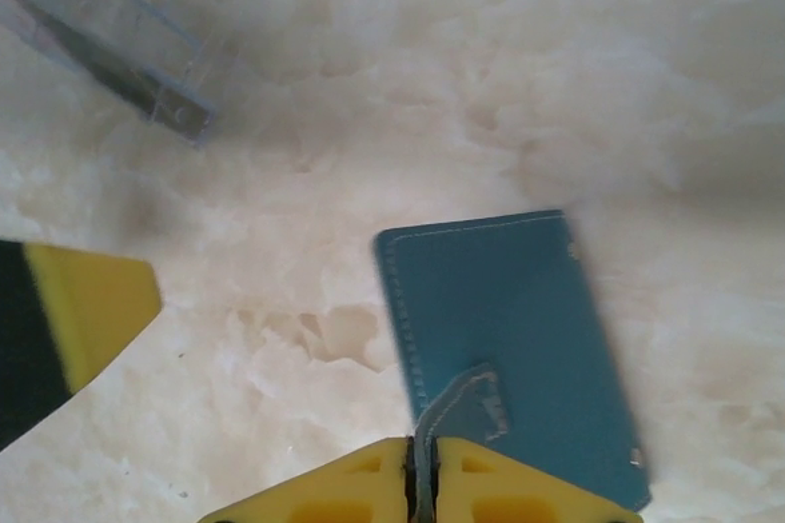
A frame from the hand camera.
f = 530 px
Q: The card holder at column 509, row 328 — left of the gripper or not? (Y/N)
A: N
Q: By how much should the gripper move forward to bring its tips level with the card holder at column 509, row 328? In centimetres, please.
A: approximately 5.8 cm
